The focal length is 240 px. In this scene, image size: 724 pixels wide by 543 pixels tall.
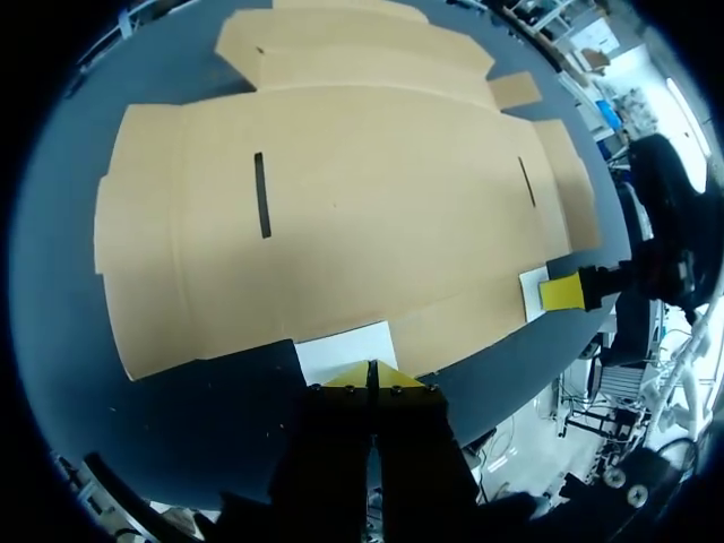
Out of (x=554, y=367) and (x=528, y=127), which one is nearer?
(x=554, y=367)

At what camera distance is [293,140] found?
10.8 centimetres

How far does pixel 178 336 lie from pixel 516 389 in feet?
0.69

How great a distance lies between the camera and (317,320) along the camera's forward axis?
0.10 m

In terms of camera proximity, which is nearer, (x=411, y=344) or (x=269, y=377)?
(x=269, y=377)

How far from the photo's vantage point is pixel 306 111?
0.11 meters

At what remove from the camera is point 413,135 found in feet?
0.43

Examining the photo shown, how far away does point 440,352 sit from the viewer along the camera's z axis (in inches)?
4.72

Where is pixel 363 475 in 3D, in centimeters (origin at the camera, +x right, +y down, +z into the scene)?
(-0.2, 5.2, 4.7)

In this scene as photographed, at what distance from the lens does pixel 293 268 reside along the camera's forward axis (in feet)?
0.34

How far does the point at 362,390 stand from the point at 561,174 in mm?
254

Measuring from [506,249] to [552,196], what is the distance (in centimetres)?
10.7

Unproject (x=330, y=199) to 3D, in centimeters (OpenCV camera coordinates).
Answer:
(-2.0, -3.9, 11.1)

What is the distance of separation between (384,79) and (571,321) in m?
0.26

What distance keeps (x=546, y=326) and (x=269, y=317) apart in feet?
0.63

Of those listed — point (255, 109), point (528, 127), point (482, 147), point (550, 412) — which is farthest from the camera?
point (550, 412)

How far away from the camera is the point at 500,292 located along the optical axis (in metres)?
0.14

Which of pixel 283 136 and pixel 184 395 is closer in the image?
pixel 184 395

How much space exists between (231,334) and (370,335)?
6.6cm

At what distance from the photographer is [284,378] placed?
0.10 metres

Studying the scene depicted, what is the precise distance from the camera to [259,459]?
0.09 metres

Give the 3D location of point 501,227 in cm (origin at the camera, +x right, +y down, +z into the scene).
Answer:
(8.8, -3.5, 14.2)

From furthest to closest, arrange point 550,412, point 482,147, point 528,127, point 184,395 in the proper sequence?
point 550,412 → point 528,127 → point 482,147 → point 184,395
